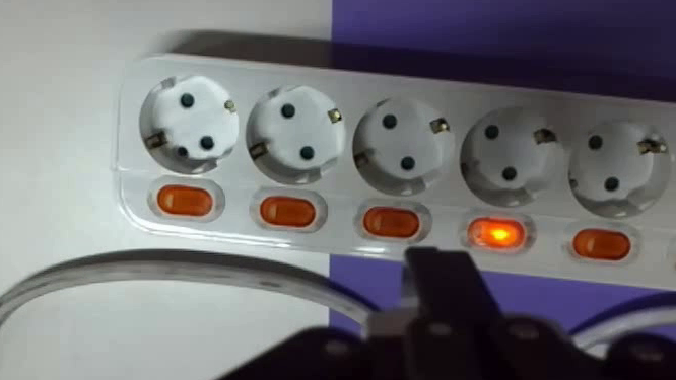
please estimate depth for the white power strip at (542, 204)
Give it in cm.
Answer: 29.8 centimetres
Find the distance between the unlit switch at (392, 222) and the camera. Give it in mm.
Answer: 299 millimetres
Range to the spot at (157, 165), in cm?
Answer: 29.4 centimetres
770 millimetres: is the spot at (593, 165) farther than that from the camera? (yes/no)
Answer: No
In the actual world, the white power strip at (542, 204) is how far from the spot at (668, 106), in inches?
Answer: 2.3 inches
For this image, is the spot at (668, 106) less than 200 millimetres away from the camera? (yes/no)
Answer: No
